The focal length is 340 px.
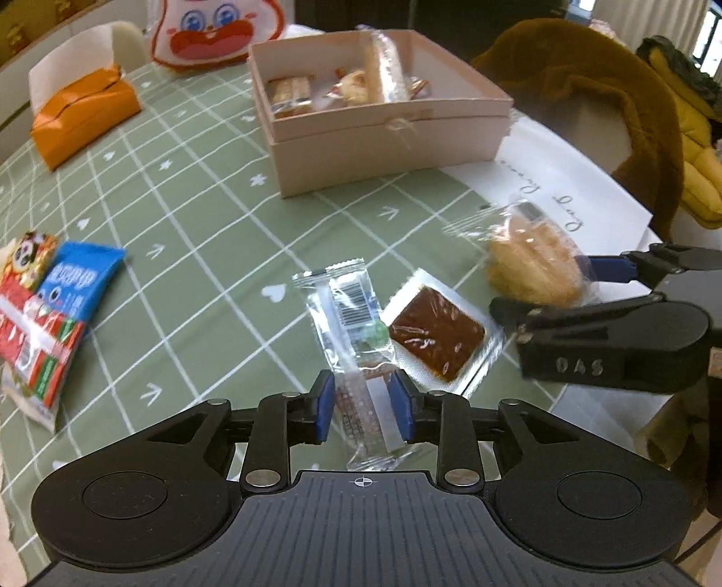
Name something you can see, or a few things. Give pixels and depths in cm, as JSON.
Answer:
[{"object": "smooth green checked cloth", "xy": [190, 217], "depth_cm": 23.5}]

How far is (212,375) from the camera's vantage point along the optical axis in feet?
0.581

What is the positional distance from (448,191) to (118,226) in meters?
0.280

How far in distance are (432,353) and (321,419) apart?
9.9 centimetres

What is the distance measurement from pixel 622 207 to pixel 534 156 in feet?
0.358

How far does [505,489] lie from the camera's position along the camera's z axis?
53 mm

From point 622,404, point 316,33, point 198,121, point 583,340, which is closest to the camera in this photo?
point 583,340

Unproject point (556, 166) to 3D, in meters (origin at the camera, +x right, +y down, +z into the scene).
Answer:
(0.199, -0.135, 0.285)

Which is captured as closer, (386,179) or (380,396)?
(380,396)

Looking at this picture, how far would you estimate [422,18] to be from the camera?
163.6 centimetres

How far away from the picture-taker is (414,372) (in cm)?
18.3

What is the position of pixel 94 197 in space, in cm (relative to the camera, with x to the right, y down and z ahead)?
(-26.9, -10.3, 25.0)

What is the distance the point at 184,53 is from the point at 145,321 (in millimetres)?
412

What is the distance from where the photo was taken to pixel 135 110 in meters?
0.322

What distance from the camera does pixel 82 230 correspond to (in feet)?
0.751

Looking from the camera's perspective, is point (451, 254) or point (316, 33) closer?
point (451, 254)

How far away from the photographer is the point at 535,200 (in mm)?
258

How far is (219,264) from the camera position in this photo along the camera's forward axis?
0.215 meters
